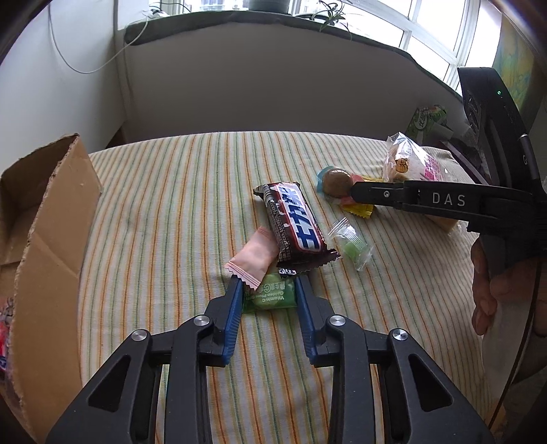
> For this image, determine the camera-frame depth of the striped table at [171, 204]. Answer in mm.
151
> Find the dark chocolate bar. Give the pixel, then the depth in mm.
[294, 221], 133 mm
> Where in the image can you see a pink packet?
[254, 258]
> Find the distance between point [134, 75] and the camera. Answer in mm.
388
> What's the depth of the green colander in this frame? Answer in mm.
green colander not visible
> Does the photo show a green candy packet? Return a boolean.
true
